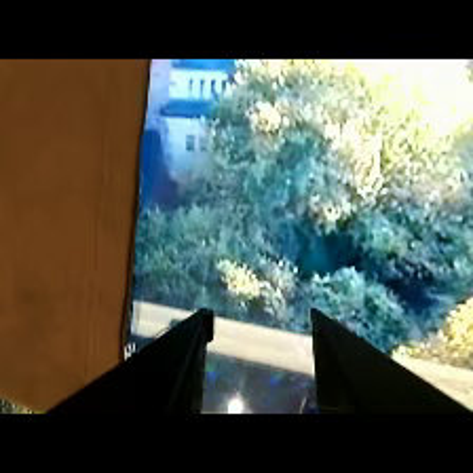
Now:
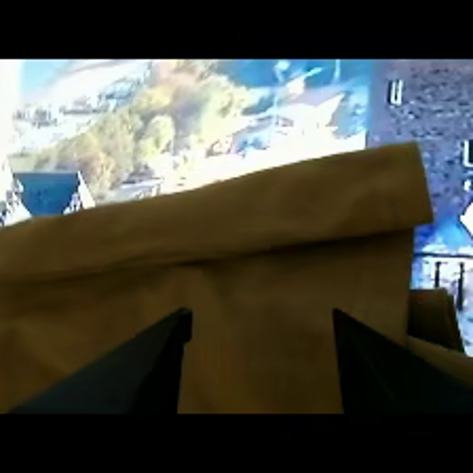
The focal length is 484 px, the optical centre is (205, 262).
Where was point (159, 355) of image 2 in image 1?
on the gripper
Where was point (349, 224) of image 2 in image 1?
out of view
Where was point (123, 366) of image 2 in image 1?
on the gripper
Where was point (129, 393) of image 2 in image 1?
on the gripper
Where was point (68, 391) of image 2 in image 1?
on the gripper
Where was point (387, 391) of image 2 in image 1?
on the gripper
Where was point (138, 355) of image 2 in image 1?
on the gripper
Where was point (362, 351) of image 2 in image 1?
on the gripper
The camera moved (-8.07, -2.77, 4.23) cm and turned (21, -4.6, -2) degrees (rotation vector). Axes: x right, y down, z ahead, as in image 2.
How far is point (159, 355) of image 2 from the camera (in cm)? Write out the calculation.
In image 1: it moves with the camera, so can't triangulate
Depth by eye ≈ 12.7 cm
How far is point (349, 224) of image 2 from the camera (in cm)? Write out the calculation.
In image 1: out of view, so can't triangulate
Depth by eye ≈ 20.9 cm
